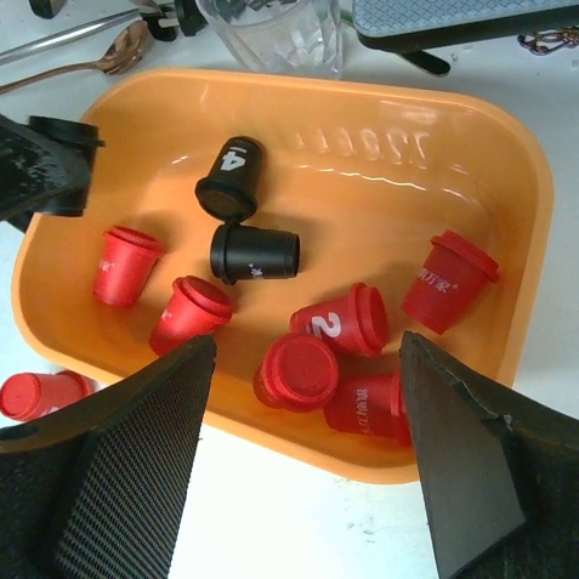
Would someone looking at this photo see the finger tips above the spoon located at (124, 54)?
no
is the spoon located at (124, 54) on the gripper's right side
no
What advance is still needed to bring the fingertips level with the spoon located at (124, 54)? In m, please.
0.268 m
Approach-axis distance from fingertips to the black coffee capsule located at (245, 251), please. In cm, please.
9.5 cm
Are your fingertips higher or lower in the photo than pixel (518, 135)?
lower
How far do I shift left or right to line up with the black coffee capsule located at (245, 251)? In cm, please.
left 2.7 cm
